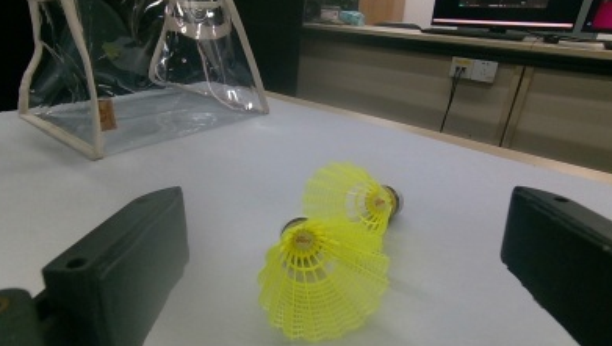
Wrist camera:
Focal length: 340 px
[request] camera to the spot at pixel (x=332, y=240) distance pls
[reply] 18.6 cm
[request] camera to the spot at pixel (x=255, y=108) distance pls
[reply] 51.0 cm
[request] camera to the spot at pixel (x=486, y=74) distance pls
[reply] 127.2 cm
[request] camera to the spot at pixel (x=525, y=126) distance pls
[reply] 125.8 cm
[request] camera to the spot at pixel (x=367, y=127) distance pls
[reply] 47.5 cm
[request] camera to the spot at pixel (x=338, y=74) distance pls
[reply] 165.7 cm
